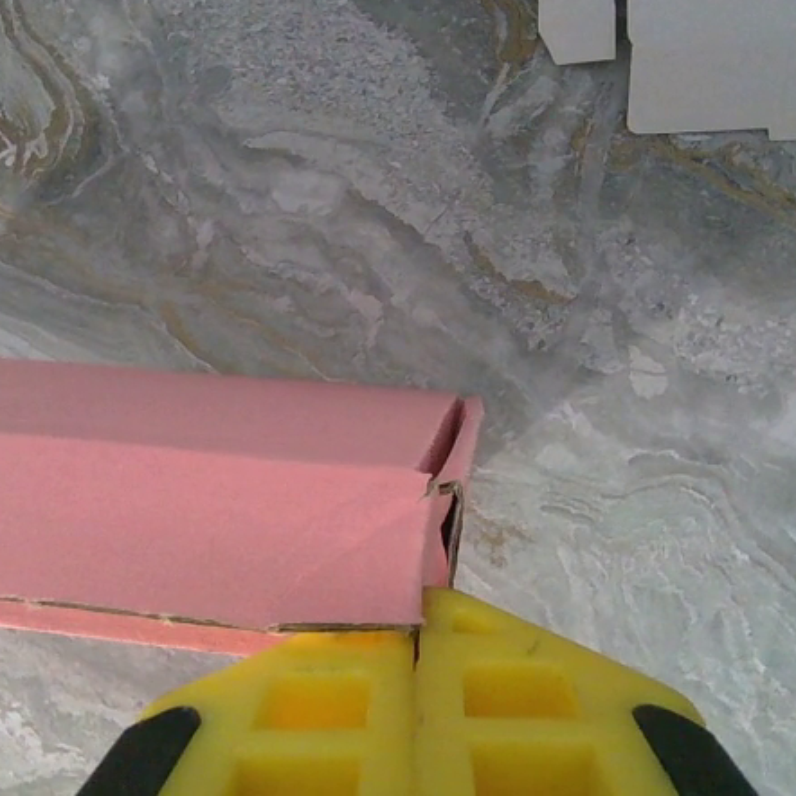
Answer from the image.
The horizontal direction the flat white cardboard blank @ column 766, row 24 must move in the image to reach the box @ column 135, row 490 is left.
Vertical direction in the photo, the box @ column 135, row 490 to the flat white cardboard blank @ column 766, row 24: up.
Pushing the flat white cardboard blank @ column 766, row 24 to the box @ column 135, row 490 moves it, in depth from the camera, closer
